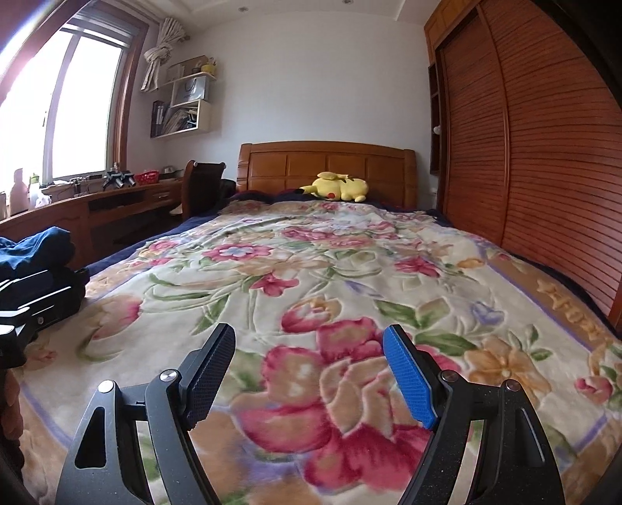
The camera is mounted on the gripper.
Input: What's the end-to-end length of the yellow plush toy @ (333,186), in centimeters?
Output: Approx. 37.0 cm
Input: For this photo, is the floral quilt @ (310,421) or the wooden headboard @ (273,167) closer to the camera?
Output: The floral quilt
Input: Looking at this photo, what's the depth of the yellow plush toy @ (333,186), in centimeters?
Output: Approx. 154.5 cm
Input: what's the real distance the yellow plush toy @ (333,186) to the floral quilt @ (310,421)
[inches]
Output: Approx. 59.6 in
